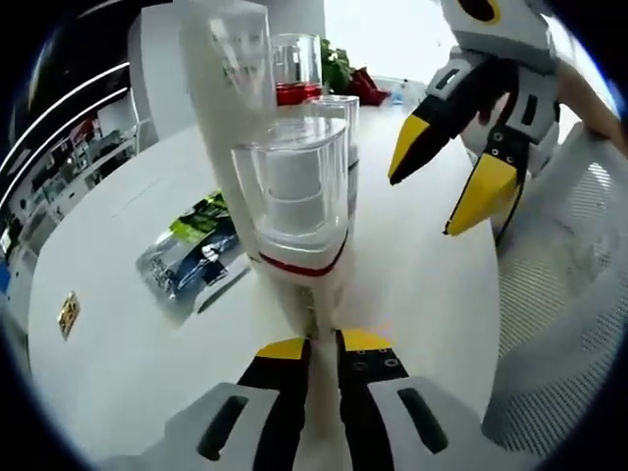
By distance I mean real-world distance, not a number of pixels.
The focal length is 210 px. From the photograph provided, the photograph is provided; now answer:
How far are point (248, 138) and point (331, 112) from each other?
0.05m

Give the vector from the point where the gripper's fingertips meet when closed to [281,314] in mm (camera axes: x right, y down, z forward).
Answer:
(-23, 5, 14)

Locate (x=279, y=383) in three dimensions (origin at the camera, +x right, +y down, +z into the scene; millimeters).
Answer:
(-14, 54, 61)

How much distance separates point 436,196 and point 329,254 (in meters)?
0.24

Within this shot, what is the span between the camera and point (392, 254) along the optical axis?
0.568ft

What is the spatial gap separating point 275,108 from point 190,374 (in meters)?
0.18

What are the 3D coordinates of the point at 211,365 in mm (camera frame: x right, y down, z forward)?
(-73, 89, 108)

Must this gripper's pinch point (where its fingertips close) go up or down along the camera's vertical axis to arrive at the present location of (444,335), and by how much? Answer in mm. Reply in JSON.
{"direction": "down", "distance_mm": 21}

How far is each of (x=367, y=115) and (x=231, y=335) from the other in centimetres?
70.9

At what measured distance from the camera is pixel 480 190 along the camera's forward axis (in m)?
0.07

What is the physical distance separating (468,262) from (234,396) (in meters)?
0.20

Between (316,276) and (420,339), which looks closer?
(316,276)

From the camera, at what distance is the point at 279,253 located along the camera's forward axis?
0.207ft

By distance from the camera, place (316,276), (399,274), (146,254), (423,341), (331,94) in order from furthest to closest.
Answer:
(331,94)
(146,254)
(399,274)
(423,341)
(316,276)

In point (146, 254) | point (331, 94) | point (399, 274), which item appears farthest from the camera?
point (331, 94)

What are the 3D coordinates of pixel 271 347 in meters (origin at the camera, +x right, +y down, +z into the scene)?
(-0.023, 0.055, 0.089)

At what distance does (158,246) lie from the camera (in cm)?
19.1

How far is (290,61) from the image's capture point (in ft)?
0.30

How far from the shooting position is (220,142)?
0.246 feet

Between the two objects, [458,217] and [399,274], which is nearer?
[458,217]

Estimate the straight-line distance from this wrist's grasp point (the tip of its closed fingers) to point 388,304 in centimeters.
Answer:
5.6

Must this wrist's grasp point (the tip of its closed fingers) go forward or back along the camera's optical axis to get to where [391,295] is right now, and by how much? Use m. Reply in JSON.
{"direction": "forward", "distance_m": 0.020}

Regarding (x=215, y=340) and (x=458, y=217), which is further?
(x=215, y=340)

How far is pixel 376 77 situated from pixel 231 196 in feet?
7.73

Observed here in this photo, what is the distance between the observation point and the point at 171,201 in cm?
26.4

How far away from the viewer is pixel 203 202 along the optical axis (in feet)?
0.81

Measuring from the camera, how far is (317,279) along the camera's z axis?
70 mm
